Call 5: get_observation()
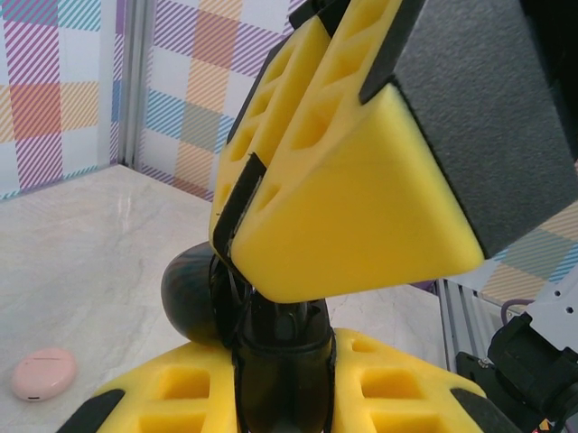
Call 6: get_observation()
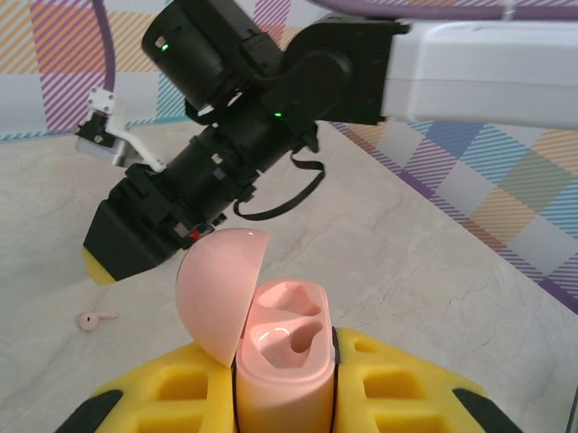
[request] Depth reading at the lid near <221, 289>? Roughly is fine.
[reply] about 67 mm
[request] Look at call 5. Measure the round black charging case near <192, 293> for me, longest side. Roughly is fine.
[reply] about 19 mm
